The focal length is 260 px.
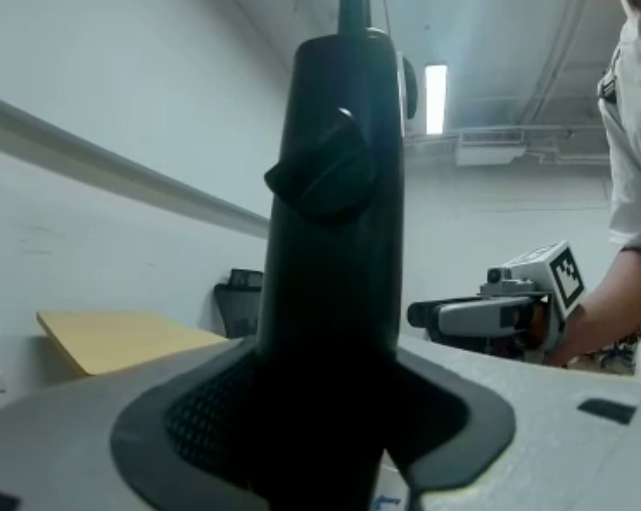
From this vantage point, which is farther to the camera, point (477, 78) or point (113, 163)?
point (477, 78)

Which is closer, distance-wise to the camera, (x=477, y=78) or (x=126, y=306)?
(x=126, y=306)

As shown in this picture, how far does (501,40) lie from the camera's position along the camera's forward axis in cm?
183.0

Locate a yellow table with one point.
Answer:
(121, 337)

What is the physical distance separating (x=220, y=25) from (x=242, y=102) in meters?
0.642

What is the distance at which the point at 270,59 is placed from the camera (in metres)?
2.048

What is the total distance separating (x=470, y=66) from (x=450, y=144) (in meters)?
1.710

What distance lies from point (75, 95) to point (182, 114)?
654mm

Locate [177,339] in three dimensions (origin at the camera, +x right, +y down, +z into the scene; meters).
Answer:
(-0.551, 0.342, 0.938)

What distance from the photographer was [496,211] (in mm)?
3770

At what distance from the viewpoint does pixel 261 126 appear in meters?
2.091

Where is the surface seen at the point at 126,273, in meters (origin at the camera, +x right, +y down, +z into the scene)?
(-1.015, 0.126, 1.195)

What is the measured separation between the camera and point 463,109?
10.198 feet

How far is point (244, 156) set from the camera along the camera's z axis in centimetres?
194.3

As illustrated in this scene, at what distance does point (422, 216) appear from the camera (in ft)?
13.575

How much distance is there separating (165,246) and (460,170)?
4.422m

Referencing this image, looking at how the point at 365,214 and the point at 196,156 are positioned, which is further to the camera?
the point at 196,156

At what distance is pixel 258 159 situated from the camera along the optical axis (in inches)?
83.33
